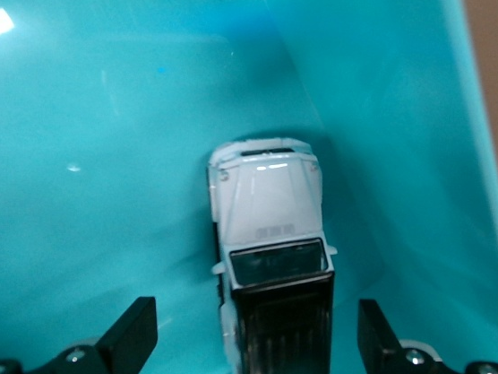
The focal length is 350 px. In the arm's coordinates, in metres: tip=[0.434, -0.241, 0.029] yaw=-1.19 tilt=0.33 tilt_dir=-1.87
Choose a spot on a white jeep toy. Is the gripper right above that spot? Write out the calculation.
White jeep toy: pixel (270, 261)
Spot straight below the gripper: (260, 307)
Offset right in the image ≈ 0.004 m
Offset up in the image ≈ 0.029 m
Image right, in the arm's axes = (cos(yaw), sin(yaw)) = (cos(-1.19), sin(-1.19)) = (0.372, -0.928)
Image up, in the arm's axes = (-sin(yaw), cos(yaw)) = (0.928, 0.372)
Move = offset right × image right + offset up × image up = 0.004 × (0.372, -0.928) + 0.029 × (0.928, 0.372) = (0.028, 0.007) m
Target = tip + move = (0.434, -0.241) + (0.028, 0.007) = (0.462, -0.234) m
Distance to move = √(0.028² + 0.007²) = 0.029 m
Lined up (within 0.02 m)? 0.029 ≥ 0.02, so no
